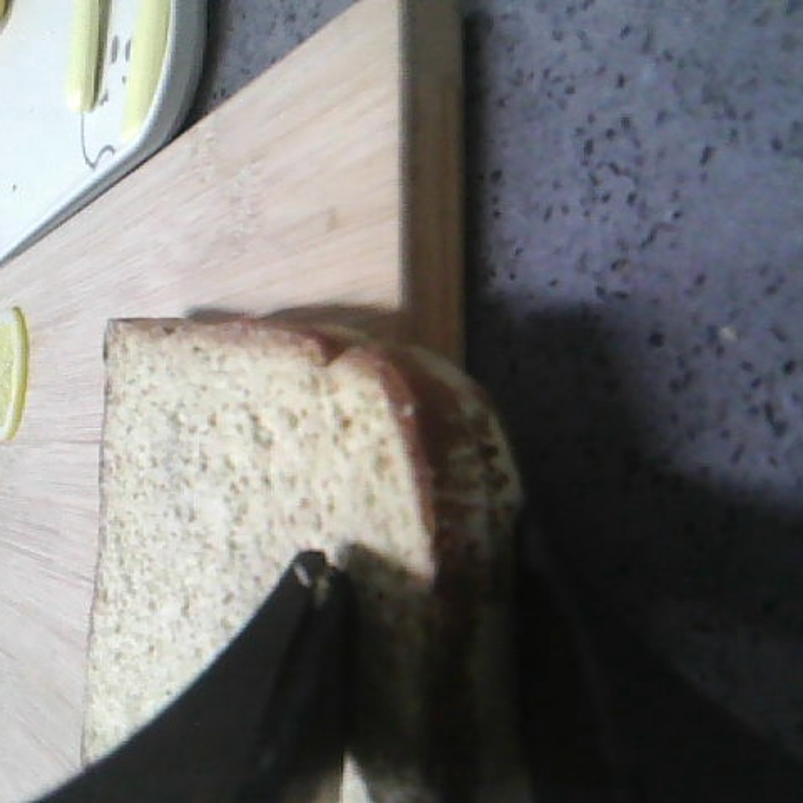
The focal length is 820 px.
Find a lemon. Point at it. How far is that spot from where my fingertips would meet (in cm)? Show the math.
Where the fingertips would meet: pixel (432, 608), depth ~ 11.7 cm
Lemon: pixel (9, 343), depth ~ 36.0 cm
Ahead = object depth - fingertip depth = 36.0 - 11.7 = 24.3 cm
Right of the fingertips ~ -17.8 cm
Down from the fingertips ~ -4.8 cm
Total distance = sqrt(ahead**2 + right**2 + down**2) = sqrt(24.3**2 + (-17.8)**2 + (-4.8)**2) = 30.5 cm
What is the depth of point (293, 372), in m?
0.140
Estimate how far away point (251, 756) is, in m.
0.067
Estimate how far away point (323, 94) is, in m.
0.172
